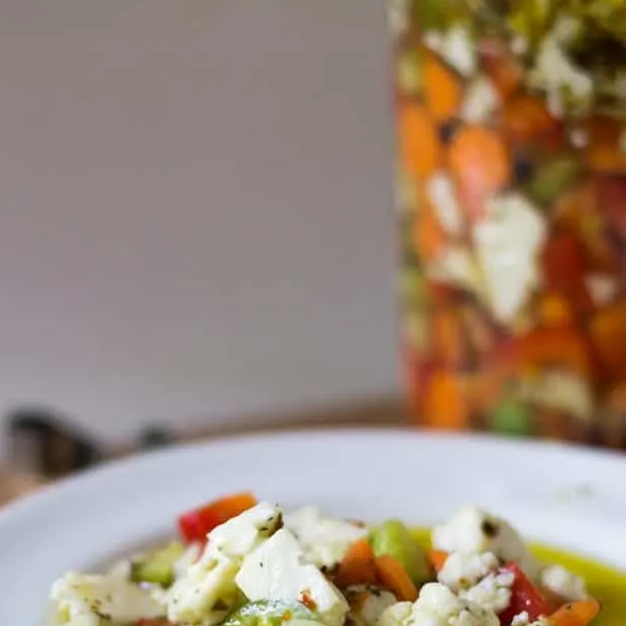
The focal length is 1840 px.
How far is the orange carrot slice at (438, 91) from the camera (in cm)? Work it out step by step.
Endpoints: (427, 50), (439, 124)
Actual span ≈ 2.2 cm
Span in pixels = √((439 − 427)² + (124 − 50)²) = 75 px
Depth = focal length × actual span / span in pixels = 1840 × 2.2 / 75 = 54.0 cm
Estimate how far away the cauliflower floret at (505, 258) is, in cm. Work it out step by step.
Endpoints: (509, 192), (509, 324)
Actual span ≈ 3.9 cm
Span in pixels = 324 − 192 = 132 px
Depth = focal length × actual span / span in pixels = 1840 × 3.9 / 132 = 54.4 cm
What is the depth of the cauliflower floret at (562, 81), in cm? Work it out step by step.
Endpoints: (536, 54), (587, 109)
Actual span ≈ 2.0 cm
Span in pixels = √((587 − 536)² + (109 − 54)²) = 75 px
Depth = focal length × actual span / span in pixels = 1840 × 2.0 / 75 = 49.1 cm
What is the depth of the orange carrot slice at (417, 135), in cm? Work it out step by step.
Endpoints: (407, 100), (424, 179)
Actual span ≈ 2.4 cm
Span in pixels = √((424 − 407)² + (179 − 100)²) = 81 px
Depth = focal length × actual span / span in pixels = 1840 × 2.4 / 81 = 54.5 cm
